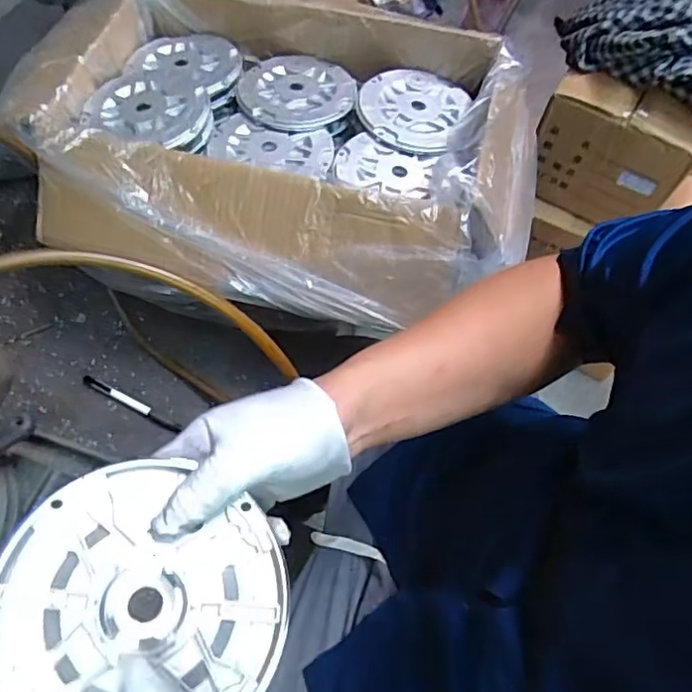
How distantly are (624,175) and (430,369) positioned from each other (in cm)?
77.0

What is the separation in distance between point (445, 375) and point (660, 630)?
0.180m

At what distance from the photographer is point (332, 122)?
64.8 centimetres

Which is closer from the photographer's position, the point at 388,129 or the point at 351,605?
the point at 351,605

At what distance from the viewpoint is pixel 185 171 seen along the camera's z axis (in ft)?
1.819

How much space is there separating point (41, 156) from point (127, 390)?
10.49 inches

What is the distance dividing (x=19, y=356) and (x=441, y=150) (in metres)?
0.543

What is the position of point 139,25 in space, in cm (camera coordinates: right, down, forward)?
(-25.0, -38.6, 69.1)

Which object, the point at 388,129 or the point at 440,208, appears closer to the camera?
the point at 440,208

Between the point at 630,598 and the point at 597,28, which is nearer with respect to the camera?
the point at 630,598

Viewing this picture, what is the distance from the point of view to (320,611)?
1.837ft

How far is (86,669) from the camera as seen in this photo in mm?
266

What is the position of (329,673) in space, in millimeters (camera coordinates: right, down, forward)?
(-16, 296, 523)

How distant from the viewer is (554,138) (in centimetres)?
98.4

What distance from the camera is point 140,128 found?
604mm

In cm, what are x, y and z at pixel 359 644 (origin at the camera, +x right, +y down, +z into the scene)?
(1.2, 26.5, 51.4)

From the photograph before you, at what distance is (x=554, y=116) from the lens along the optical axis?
3.115 ft

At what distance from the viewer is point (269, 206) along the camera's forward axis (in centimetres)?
54.8

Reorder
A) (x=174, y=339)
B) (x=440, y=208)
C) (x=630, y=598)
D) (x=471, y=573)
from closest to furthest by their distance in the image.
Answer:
(x=630, y=598) < (x=471, y=573) < (x=440, y=208) < (x=174, y=339)

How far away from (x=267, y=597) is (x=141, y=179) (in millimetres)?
415

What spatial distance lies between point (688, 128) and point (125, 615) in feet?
3.158

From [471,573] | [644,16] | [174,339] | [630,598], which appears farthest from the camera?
[644,16]

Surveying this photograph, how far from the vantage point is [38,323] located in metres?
0.710
